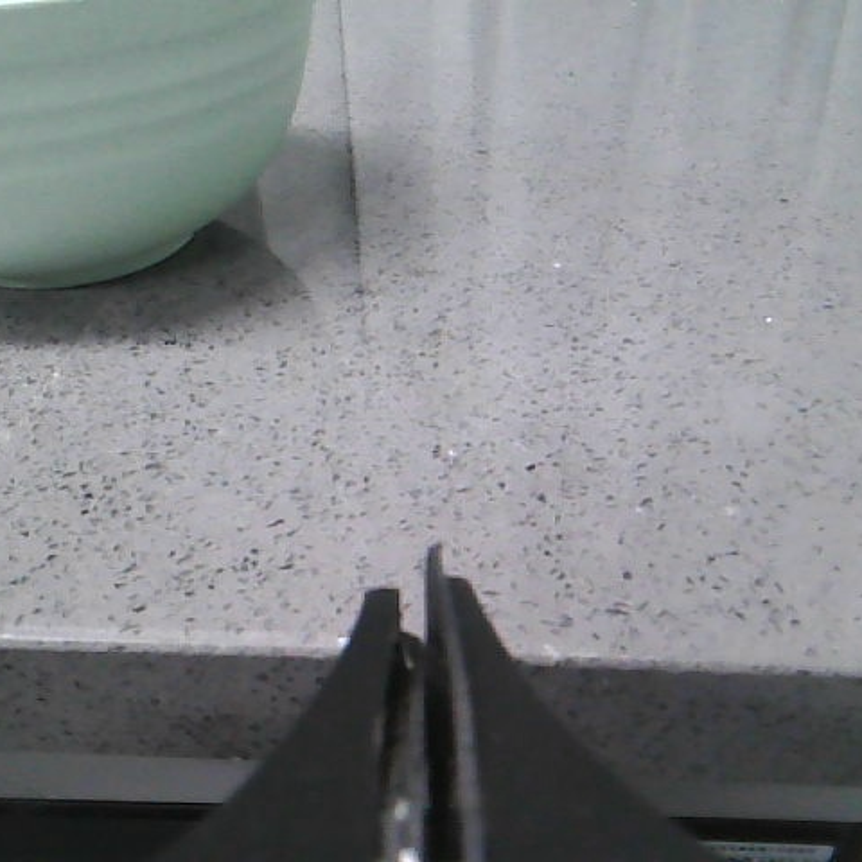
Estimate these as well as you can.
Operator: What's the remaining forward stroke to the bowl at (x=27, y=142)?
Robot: 5.2 in.
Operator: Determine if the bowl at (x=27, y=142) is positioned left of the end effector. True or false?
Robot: True
